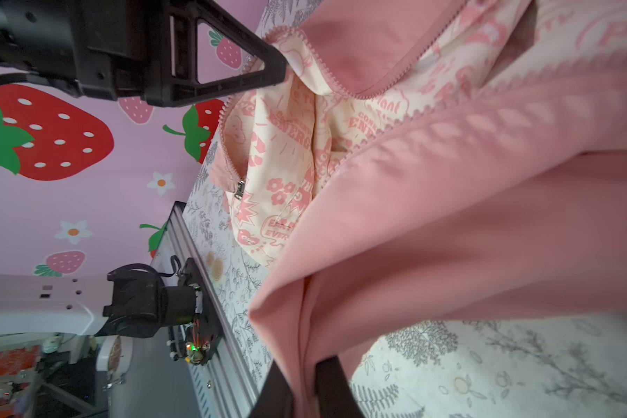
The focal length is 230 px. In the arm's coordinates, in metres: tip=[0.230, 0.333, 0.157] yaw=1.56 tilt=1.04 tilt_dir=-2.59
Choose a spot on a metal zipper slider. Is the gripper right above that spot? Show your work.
Metal zipper slider: at (240, 187)
Going straight down, the gripper lands at: (420, 315)
Error right in the image ≈ -0.115 m
Error up in the image ≈ 0.108 m
Image right, in the arm's axes = (cos(yaw), sin(yaw)) = (cos(1.56), sin(1.56)) = (0.011, 1.000)
Image up, in the arm's axes = (-sin(yaw), cos(yaw)) = (-1.000, 0.011)
Move = error right × image right + error up × image up = -0.115 × (0.011, 1.000) + 0.108 × (-1.000, 0.011) = (-0.109, -0.114) m
New position = tip + move = (0.230, 0.333) + (-0.109, -0.114) = (0.121, 0.219) m
Distance to move = √((-0.109)² + (-0.114)²) = 0.158 m
Lined up (within 0.02 m)? 0.158 ≥ 0.02, so no
